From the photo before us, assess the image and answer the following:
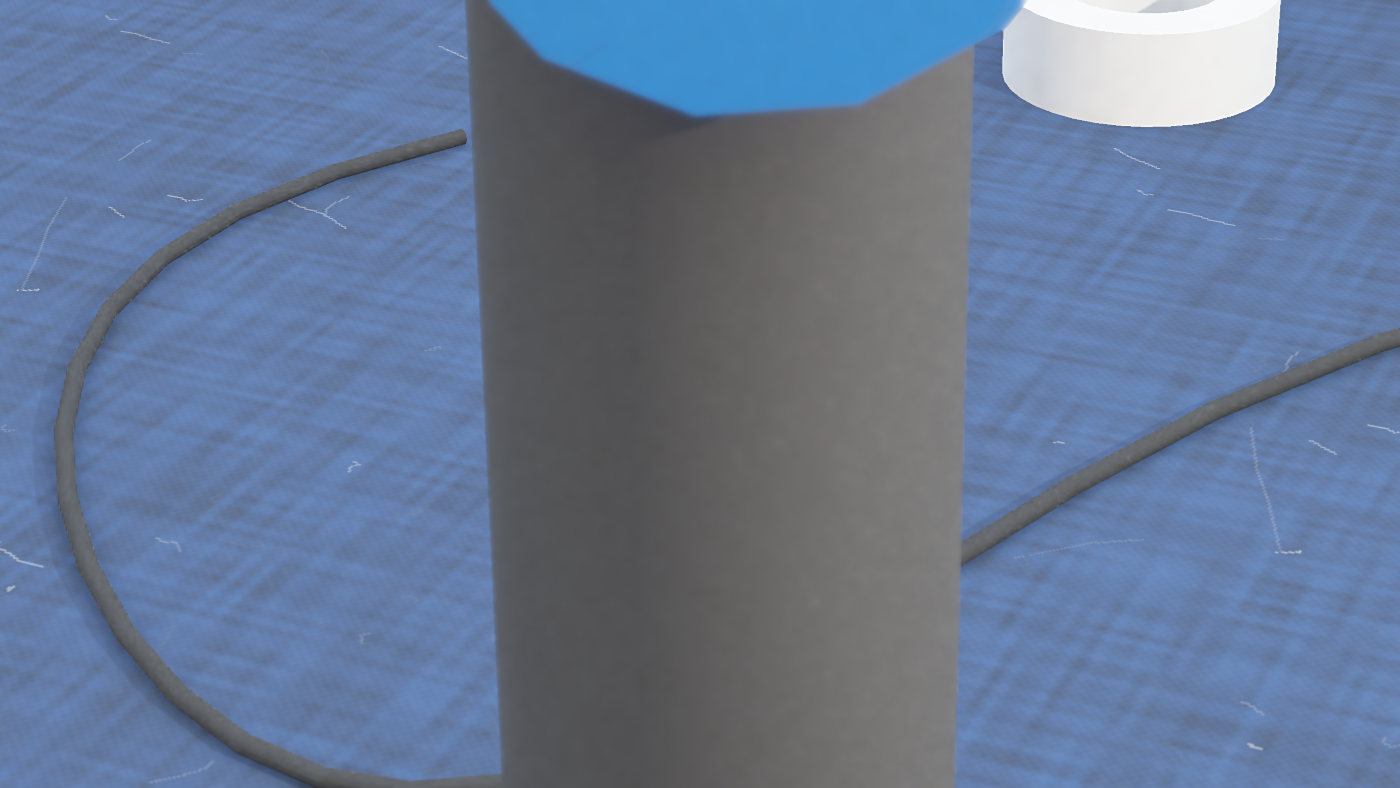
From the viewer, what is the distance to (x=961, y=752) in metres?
0.46

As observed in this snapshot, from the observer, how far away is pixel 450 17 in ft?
2.33

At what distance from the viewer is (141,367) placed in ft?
1.86

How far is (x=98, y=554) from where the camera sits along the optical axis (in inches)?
20.18

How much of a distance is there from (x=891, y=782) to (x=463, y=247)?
32.0 cm

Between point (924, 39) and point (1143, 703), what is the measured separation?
0.23 meters

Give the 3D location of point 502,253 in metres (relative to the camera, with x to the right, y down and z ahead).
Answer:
(-0.016, -0.012, 0.283)

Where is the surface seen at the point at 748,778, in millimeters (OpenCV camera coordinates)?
(4, 33, 294)

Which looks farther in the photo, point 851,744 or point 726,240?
point 851,744

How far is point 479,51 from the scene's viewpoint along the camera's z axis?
0.916ft

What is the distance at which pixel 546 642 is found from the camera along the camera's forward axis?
0.973 ft

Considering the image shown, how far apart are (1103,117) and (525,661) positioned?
14.78 inches

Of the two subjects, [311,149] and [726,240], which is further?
[311,149]

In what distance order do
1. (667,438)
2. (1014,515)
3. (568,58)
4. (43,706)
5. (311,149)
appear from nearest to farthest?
(568,58), (667,438), (43,706), (1014,515), (311,149)

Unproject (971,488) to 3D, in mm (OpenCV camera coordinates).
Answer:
(42, 15, 527)

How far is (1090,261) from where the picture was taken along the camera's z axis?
1.970 feet

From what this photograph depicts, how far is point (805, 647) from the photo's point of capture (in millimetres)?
289

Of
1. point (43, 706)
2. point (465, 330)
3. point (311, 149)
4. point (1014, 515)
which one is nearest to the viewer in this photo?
point (43, 706)

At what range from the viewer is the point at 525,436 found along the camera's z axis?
28.8 centimetres

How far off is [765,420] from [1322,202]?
1.187ft

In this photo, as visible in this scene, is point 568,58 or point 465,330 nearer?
point 568,58

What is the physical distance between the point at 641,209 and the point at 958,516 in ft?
0.15
